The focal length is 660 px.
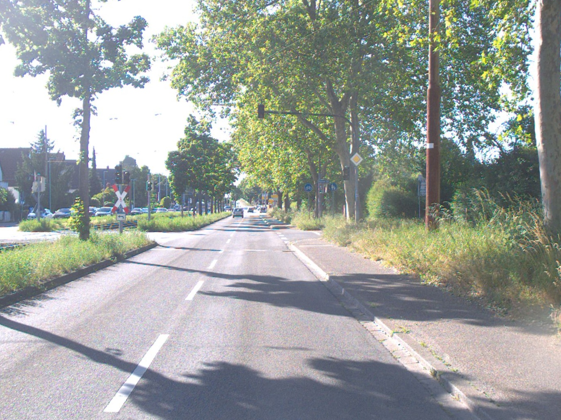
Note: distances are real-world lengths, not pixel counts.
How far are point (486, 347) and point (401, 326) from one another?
1.46m

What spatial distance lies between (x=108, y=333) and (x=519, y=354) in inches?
182

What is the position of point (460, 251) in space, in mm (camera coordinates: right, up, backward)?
(3349, -733, -12353)

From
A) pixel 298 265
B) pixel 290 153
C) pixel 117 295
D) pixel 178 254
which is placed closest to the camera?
pixel 117 295

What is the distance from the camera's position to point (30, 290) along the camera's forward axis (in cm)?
1138

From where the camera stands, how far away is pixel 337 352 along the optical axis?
705 centimetres

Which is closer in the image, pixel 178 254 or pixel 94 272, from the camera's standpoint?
pixel 94 272

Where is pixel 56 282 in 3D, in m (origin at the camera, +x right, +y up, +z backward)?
(-4.33, -1.34, -12.67)

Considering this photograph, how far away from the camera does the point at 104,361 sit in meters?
6.53

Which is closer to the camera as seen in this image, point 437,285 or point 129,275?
point 437,285

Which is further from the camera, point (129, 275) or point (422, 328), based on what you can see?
point (129, 275)

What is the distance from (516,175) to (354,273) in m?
13.3

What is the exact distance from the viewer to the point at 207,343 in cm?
738

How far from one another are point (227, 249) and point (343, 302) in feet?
43.4

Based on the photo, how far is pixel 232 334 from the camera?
7990 mm

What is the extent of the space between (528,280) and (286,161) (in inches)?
1804

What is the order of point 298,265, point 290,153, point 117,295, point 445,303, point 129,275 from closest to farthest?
point 445,303
point 117,295
point 129,275
point 298,265
point 290,153

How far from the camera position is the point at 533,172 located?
25.7 meters

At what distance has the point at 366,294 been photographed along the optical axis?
10966 mm

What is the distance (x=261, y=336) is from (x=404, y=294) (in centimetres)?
381

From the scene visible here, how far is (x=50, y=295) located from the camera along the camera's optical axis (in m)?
11.3

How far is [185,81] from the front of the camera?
3057 centimetres

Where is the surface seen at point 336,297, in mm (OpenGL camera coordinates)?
(963, -1437, -11408)
